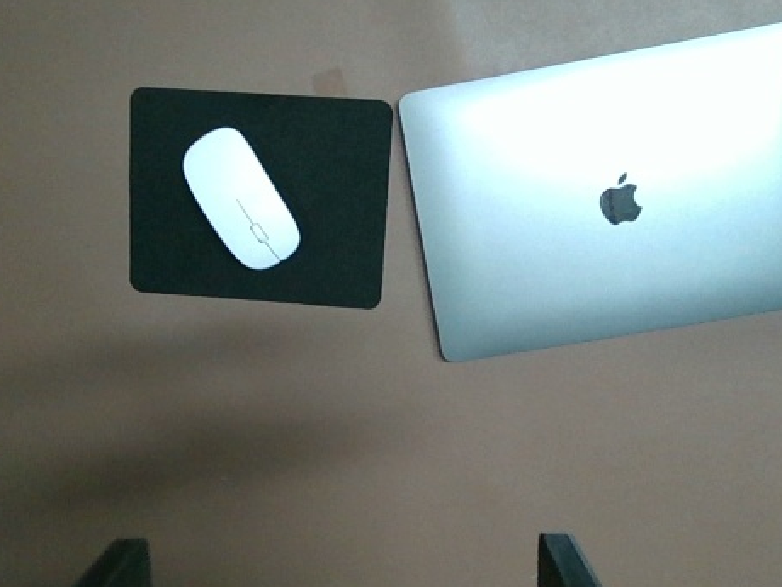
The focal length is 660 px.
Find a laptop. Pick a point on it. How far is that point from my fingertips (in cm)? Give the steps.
Where the fingertips would meet: at (348, 550), depth ≈ 16.4 cm
Laptop: at (624, 193), depth ≈ 49.8 cm
Forward = object depth − fingertip depth = 49.8 − 16.4 = 33.4 cm
Right of the fingertips ≈ 18.9 cm
Down from the fingertips ≈ -14.4 cm
Total distance = √(forward² + right² + down²) = √(33.4² + 18.9² + (-14.4)²) = 41.0 cm
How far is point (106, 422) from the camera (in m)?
0.559
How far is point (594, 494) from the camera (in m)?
0.546
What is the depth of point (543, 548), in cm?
14.3
